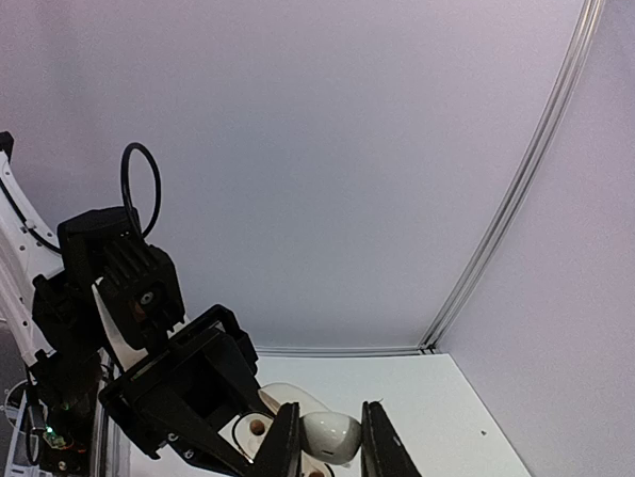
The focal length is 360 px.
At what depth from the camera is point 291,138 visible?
52.6cm

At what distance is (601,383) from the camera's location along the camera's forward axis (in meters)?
0.46

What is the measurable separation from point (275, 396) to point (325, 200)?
0.47 m

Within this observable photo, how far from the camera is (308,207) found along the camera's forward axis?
59.7cm

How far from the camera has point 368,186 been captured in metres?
0.61

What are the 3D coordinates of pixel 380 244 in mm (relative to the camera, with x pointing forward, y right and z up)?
(683, 120, -12)

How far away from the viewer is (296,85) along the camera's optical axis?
486mm

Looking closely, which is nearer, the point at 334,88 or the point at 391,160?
the point at 334,88

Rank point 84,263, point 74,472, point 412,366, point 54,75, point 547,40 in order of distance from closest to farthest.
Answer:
point 84,263 < point 74,472 < point 54,75 < point 547,40 < point 412,366

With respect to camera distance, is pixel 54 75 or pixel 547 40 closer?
pixel 54 75

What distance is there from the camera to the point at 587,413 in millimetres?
470

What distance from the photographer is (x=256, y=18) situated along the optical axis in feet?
1.37

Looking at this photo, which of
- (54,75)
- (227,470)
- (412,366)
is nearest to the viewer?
(227,470)

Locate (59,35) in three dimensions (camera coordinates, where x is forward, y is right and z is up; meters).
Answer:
(0.346, -0.347, 0.266)

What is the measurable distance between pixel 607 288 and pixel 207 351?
640mm

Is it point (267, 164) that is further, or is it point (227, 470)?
point (267, 164)

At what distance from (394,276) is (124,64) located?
0.62 meters

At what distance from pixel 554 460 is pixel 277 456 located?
0.73m

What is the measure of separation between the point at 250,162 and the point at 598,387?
0.70 metres

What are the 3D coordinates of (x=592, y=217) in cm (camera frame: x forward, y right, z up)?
(53.4, 50.5, 3.6)

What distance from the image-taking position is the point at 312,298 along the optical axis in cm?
70.2

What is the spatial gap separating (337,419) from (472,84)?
2.060 feet

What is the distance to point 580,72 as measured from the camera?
559mm
